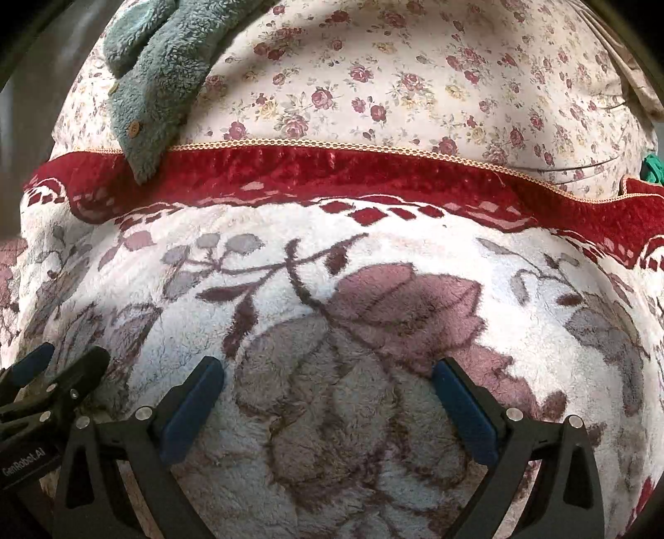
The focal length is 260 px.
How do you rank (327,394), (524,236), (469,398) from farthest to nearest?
(524,236) → (327,394) → (469,398)

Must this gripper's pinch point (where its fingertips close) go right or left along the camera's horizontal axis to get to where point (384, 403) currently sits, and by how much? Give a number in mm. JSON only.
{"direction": "right", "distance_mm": 22}

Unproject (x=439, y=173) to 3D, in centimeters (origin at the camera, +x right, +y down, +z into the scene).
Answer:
(13.0, -13.2, 25.7)

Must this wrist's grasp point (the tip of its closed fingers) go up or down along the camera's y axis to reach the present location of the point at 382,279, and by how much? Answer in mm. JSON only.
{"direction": "up", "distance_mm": 40}

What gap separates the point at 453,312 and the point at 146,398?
6.66 inches

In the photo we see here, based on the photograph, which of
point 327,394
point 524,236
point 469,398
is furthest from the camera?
point 524,236

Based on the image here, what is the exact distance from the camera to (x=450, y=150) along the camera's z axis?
0.254 metres

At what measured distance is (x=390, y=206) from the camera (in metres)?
0.218

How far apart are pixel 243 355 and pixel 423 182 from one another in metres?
0.258

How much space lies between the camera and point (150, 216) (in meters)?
0.241

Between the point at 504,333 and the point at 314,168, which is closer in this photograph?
the point at 504,333

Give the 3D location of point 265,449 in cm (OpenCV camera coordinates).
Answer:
(-2.5, 6.6, 8.5)

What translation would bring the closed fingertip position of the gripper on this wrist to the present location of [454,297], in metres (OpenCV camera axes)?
(0.072, -0.029, 0.007)

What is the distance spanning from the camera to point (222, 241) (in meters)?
0.179

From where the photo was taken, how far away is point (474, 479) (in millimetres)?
69

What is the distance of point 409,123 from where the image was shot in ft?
0.809

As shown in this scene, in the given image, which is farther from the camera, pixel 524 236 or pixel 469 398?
pixel 524 236

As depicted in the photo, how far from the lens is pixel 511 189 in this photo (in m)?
0.247

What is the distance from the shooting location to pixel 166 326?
12.4cm

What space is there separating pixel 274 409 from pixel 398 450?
0.177ft

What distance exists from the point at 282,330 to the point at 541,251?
0.226m

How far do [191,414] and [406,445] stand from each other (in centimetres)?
8.4

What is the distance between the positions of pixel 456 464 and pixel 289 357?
0.295 feet

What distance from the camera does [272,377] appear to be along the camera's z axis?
107mm

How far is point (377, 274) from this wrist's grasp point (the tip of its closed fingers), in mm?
56

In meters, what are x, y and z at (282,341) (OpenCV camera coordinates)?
(-0.022, 0.027, 0.120)

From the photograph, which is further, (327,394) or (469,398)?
(327,394)
